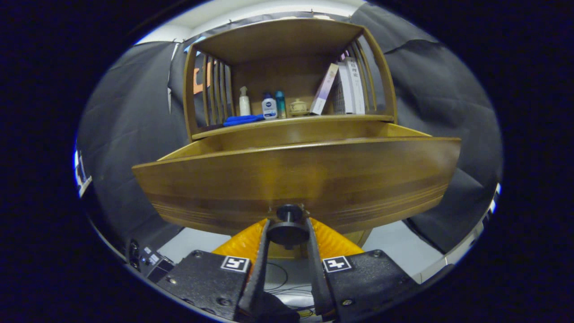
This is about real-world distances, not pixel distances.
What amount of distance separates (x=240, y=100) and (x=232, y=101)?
0.054 metres

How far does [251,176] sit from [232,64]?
722mm

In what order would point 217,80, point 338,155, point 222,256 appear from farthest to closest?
1. point 217,80
2. point 338,155
3. point 222,256

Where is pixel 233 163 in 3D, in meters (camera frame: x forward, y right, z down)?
(0.125, -0.053, 0.000)

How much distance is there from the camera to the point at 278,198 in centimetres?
13.9

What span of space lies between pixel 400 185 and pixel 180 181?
265 mm

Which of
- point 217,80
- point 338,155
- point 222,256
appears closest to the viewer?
point 222,256

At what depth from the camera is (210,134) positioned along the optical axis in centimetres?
33.7

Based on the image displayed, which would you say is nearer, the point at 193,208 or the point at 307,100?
the point at 193,208

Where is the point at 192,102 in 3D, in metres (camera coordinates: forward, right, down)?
(0.321, -0.299, -0.214)

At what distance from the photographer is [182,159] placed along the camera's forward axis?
0.126 metres

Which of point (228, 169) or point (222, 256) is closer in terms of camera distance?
point (222, 256)

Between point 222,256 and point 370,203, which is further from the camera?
point 370,203

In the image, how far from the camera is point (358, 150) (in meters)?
0.118

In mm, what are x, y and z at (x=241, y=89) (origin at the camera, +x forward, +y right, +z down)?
(550, -228, -392)

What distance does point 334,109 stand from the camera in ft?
1.813

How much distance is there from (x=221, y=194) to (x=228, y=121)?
460mm

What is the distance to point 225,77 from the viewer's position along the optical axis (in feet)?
1.702

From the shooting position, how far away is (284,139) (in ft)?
1.214

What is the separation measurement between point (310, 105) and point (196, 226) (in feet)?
2.086

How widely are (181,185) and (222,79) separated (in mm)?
614

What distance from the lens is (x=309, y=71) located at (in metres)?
0.519

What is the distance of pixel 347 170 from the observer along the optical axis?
0.416 ft
